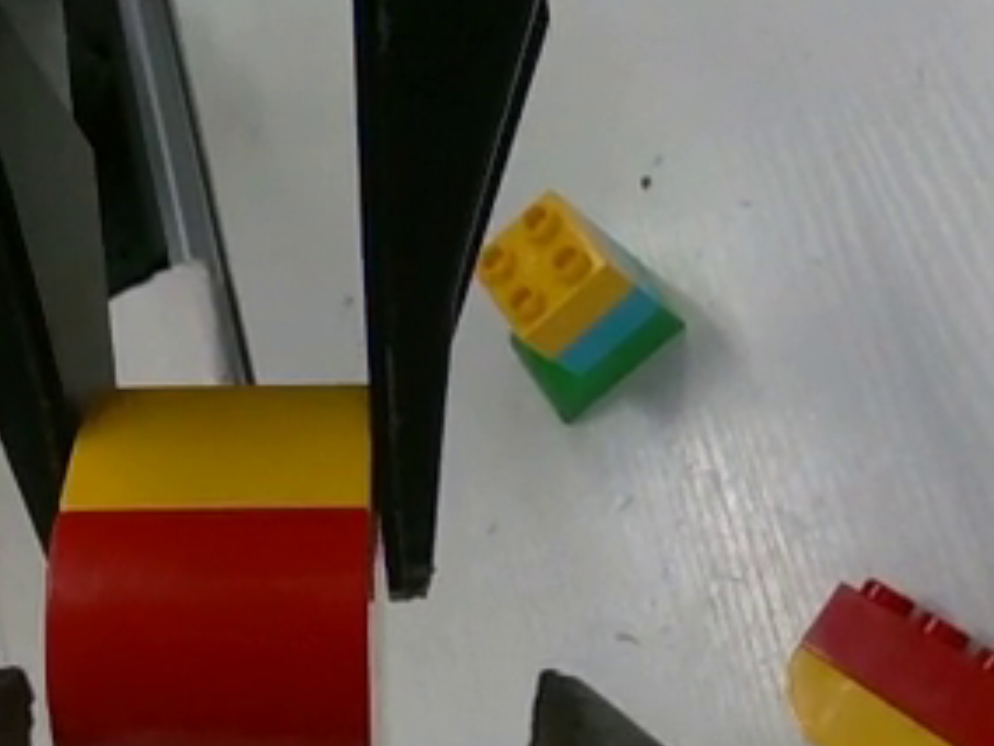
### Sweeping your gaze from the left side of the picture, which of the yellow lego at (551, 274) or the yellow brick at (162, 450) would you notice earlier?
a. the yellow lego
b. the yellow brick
b. the yellow brick

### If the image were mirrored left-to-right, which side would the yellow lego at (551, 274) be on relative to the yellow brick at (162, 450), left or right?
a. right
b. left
b. left

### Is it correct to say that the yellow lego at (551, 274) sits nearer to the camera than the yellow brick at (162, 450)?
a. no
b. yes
a. no

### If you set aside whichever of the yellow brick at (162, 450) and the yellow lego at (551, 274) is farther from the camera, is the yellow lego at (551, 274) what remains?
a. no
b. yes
a. no

